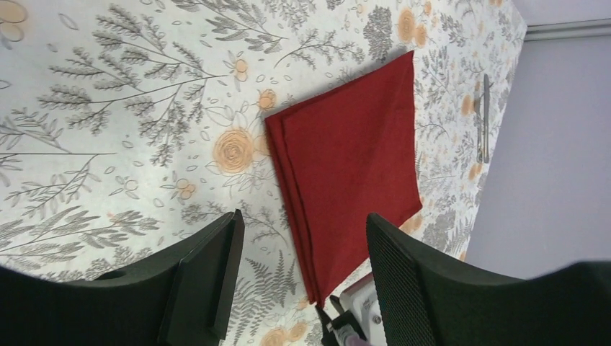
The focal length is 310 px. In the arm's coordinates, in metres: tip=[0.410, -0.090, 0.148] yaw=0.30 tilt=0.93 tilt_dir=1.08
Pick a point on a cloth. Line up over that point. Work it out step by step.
Cloth: pixel (340, 137)
Spot straight below the gripper: (186, 165)
Offset right in the image ~ 0.170 m
Offset up in the image ~ 0.006 m
Image right, in the arm's axes = (cos(yaw), sin(yaw)) = (cos(0.30), sin(0.30)) = (0.955, 0.296)
Image up, in the arm's axes = (-sin(yaw), cos(yaw)) = (-0.296, 0.955)
Move = offset right * image right + offset up * image up = 0.170 * (0.955, 0.296) + 0.006 * (-0.296, 0.955) = (0.161, 0.056) m
Goal = tip + move = (0.410, -0.090) + (0.161, 0.056) = (0.571, -0.034) m
Distance to move = sqrt(0.161**2 + 0.056**2) = 0.170 m
Already lined up (within 0.02 m)? 0.170 >= 0.02, so no
